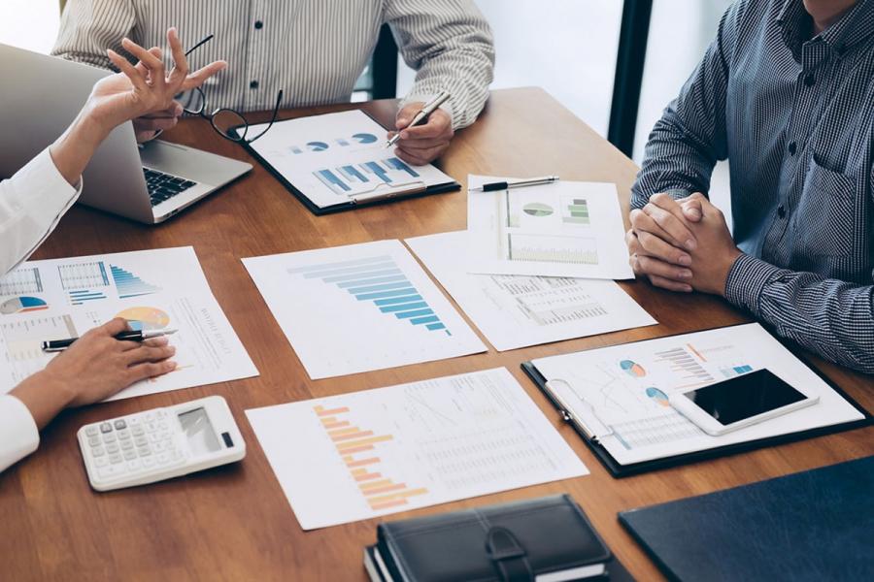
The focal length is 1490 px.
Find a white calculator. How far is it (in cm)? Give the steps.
Location: (161, 444)
Edges: (84, 458), (237, 429)
Apparent size = √((237 - 84)² + (458 - 429)²) = 156 px
Real size ≈ 15.1 cm
Distance = focal length · real size / apparent size = 1490 · 15.1 / 156 = 144.2 cm
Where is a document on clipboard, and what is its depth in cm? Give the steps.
Location: (666, 370)
Edges: (550, 396), (850, 399)
Apparent size = √((850 - 550)² + (399 - 396)²) = 300 px
Real size ≈ 31.8 cm
Distance = focal length · real size / apparent size = 1490 · 31.8 / 300 = 157.9 cm
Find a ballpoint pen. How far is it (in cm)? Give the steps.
Location: (119, 337)
Edges: (43, 346), (178, 330)
Apparent size = √((178 - 43)² + (346 - 330)²) = 136 px
Real size ≈ 14.4 cm
Distance = focal length · real size / apparent size = 1490 · 14.4 / 136 = 157.8 cm
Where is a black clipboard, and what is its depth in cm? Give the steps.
Location: (350, 203)
Edges: (231, 131), (458, 189)
Apparent size = √((458 - 231)² + (189 - 131)²) = 234 px
Real size ≈ 30.9 cm
Distance = focal length · real size / apparent size = 1490 · 30.9 / 234 = 196.8 cm
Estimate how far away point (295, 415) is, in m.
1.511
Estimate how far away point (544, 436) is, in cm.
151.1
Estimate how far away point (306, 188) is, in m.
1.953
